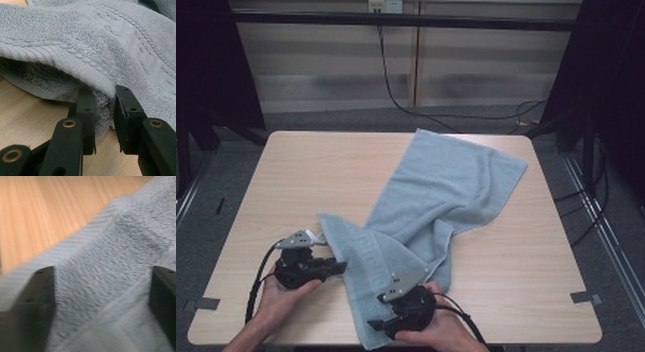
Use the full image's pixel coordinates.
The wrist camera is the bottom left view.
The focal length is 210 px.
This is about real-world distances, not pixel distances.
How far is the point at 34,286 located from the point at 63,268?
0.043 m

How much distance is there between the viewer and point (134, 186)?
168 millimetres

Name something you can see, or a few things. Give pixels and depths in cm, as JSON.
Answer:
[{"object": "towel", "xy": [168, 227], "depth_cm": 14.8}]

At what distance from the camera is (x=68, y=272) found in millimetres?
125

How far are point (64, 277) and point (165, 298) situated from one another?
5.9 centimetres

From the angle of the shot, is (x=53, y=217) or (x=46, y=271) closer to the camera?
(x=46, y=271)

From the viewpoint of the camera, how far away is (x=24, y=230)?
0.147m

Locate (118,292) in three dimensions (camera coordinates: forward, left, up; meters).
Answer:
(0.113, -0.017, -0.015)

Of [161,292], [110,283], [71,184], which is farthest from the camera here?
[71,184]

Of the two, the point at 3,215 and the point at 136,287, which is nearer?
the point at 136,287

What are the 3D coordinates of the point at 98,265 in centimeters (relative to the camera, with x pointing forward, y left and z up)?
(12.9, -0.6, -0.1)

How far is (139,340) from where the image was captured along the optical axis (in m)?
0.094

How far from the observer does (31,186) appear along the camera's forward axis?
0.171m

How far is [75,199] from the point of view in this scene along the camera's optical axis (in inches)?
6.34

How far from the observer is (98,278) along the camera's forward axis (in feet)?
0.398

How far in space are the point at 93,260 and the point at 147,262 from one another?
0.110 ft

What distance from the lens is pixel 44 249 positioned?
13.1 cm

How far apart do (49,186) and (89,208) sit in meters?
0.041
